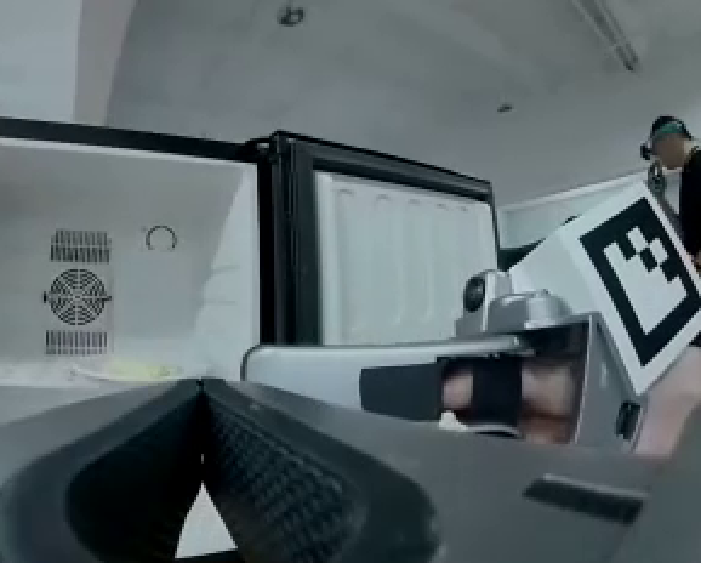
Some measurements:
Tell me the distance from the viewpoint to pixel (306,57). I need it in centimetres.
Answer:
It's about 326.8 cm away.
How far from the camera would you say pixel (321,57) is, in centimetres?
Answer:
Pixel (321,57) sits about 330.4 cm away.
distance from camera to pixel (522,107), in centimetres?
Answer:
Roughly 468.4 cm from the viewpoint.
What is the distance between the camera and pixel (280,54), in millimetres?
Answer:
3149 mm or so.
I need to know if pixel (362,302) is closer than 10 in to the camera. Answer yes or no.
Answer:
No
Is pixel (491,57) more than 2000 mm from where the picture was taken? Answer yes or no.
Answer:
Yes
